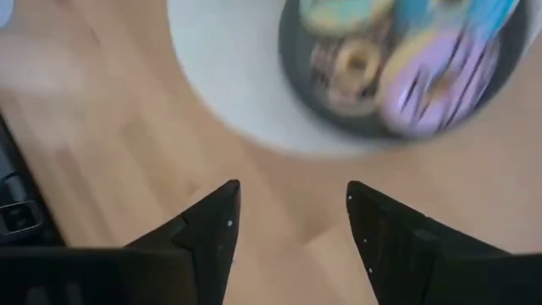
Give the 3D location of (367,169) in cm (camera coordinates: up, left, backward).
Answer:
(-1.6, -8.9, -24.7)

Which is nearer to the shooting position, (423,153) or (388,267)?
(388,267)

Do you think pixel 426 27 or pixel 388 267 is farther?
pixel 426 27

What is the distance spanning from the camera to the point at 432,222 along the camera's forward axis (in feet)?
0.229

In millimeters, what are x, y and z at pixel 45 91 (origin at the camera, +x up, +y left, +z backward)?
(91, 337, -412)

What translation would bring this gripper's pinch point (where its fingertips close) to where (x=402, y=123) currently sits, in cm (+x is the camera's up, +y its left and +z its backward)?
(4.0, -9.1, -9.9)

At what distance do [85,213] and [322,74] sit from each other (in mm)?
375

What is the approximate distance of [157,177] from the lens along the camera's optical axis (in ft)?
1.117

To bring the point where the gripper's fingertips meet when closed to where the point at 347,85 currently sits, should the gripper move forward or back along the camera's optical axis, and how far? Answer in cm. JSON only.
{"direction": "forward", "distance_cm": 11.5}

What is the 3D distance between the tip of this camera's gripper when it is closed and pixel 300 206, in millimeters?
166

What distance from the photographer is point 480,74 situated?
186 millimetres

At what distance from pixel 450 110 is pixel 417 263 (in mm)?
170

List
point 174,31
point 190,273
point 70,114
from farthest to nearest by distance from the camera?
point 70,114 → point 174,31 → point 190,273

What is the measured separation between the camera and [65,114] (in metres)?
0.399

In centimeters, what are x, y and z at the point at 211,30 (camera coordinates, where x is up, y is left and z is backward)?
(13.6, 6.4, -30.9)

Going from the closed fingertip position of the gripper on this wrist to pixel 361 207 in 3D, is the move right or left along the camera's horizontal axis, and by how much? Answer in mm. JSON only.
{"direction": "right", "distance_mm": 21}

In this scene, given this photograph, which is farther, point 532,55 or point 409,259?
point 532,55

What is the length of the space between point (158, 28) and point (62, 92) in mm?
191

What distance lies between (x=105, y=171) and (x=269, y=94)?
25.6 cm

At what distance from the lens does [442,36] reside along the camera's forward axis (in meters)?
0.184

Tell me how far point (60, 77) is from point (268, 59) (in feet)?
1.071

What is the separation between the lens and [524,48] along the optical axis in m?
0.211

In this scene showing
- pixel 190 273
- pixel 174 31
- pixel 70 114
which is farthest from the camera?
pixel 70 114

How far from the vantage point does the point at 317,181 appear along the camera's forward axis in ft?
0.864

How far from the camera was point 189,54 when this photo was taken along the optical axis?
0.321m

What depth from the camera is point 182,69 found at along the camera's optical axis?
32.6 centimetres

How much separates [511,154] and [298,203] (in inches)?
6.91
